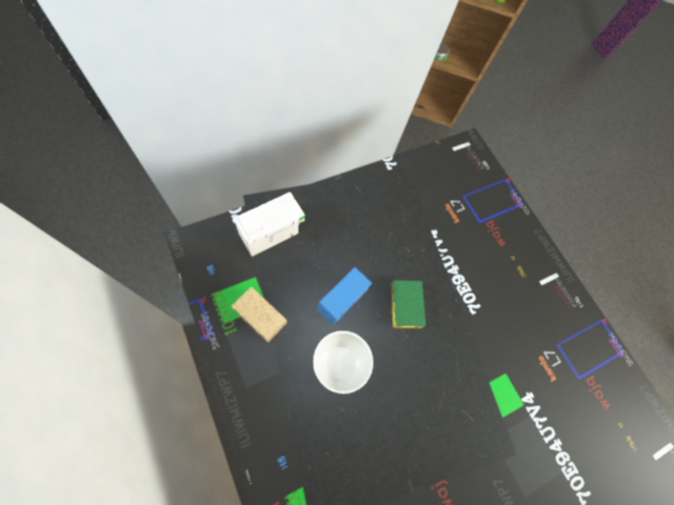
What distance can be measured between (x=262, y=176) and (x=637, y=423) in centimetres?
115.9

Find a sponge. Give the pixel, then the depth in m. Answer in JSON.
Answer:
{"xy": [408, 304], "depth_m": 0.779}

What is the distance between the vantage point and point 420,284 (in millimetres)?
799

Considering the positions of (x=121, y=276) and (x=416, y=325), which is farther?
(x=121, y=276)

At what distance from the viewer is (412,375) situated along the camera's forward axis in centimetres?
75.2

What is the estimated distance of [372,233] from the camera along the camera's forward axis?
85.8 centimetres

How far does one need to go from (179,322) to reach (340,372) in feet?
3.200

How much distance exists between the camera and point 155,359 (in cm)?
98.0

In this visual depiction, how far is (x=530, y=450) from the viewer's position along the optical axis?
726 millimetres

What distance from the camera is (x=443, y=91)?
200.6cm

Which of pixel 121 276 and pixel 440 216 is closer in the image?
pixel 440 216

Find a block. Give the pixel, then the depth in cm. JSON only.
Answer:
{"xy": [343, 296], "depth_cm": 72.6}

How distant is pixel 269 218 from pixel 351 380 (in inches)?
14.24

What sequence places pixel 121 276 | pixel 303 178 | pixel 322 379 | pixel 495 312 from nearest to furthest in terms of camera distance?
pixel 322 379
pixel 495 312
pixel 303 178
pixel 121 276

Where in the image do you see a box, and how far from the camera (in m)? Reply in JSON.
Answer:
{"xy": [259, 314], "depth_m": 0.722}

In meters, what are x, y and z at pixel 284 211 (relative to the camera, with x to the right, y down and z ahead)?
(-0.108, -0.084, 0.767)

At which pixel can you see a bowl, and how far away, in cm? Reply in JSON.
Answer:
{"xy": [342, 362], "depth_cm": 74.1}

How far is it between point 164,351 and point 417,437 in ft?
2.512

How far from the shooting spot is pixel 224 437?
134.9 cm

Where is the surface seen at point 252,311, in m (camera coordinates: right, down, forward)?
(-0.165, 0.116, 0.722)

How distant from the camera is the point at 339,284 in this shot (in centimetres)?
73.4
